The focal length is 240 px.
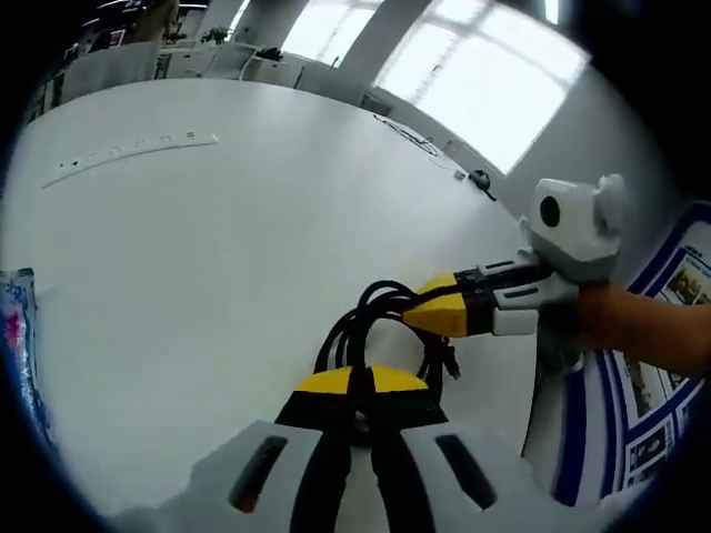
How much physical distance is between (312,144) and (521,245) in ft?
2.93

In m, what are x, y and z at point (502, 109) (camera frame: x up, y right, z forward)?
(1.398, 1.273, 1.486)

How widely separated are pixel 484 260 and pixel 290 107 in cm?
64.1

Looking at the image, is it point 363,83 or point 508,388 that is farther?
point 363,83

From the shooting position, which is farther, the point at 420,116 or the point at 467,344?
the point at 420,116

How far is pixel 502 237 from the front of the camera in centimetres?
69.1

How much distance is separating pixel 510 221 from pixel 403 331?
122.6cm

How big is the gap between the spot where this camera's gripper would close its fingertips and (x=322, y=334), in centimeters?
5.0

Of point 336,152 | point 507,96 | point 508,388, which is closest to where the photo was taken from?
point 508,388

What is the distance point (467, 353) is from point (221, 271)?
0.834 ft

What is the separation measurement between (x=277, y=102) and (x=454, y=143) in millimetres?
1330

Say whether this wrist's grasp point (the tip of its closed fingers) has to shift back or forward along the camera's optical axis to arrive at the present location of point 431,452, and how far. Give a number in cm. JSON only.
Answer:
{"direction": "back", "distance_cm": 7.7}

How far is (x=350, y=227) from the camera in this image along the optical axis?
27.6cm

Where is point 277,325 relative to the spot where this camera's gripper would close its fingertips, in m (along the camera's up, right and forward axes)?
(0.007, -0.057, 0.028)

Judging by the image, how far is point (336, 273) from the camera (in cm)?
21.4

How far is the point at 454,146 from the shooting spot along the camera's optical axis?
56.27 inches

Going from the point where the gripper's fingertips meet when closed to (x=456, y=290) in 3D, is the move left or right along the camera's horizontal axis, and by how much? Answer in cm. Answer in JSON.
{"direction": "right", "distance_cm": 7.4}

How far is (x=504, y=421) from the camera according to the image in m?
0.18

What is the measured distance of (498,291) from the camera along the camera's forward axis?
0.481 feet

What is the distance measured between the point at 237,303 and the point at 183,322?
0.04 m

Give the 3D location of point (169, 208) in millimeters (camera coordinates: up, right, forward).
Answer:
(52, -179, 158)

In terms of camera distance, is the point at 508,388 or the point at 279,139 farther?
the point at 279,139

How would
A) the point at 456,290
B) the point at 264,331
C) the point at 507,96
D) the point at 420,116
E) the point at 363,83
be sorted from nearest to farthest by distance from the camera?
1. the point at 264,331
2. the point at 456,290
3. the point at 507,96
4. the point at 420,116
5. the point at 363,83

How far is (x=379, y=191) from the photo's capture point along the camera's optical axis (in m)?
0.39

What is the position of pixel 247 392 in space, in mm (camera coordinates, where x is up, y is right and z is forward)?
(-77, -69, 112)

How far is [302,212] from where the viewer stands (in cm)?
24.9

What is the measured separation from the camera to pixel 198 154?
0.22 metres
